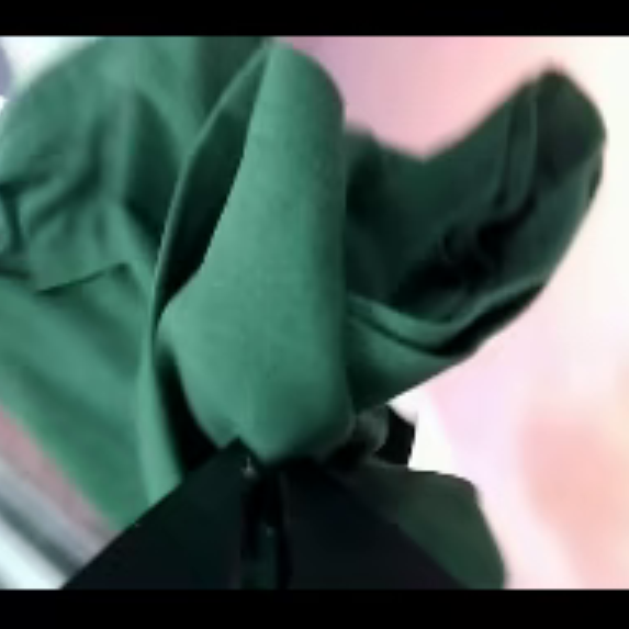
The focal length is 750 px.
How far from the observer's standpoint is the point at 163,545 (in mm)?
108

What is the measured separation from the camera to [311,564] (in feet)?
0.343

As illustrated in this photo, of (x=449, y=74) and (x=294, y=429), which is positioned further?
(x=449, y=74)

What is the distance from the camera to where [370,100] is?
0.327m

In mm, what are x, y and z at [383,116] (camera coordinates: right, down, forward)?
(28, -82, 324)

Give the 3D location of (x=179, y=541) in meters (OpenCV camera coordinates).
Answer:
(-0.020, 0.034, 0.109)

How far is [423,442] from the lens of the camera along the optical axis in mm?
327

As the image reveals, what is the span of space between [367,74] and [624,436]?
0.177 metres

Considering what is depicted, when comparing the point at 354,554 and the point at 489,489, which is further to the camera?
the point at 489,489

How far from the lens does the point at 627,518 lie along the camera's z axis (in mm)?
284

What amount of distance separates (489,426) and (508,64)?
13.8 cm

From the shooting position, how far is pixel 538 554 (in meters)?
0.302

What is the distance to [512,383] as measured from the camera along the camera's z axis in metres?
0.302

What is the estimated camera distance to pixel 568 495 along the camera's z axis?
29.5 cm

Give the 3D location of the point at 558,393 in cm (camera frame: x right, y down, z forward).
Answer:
(9.1, 3.0, 29.3)

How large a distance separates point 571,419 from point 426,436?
0.198ft

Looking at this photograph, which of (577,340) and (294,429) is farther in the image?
(577,340)

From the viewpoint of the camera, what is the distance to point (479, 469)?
313mm

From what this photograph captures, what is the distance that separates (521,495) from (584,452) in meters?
0.031

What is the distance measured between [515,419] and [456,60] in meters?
0.141

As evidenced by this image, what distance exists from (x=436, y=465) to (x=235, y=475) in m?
0.201
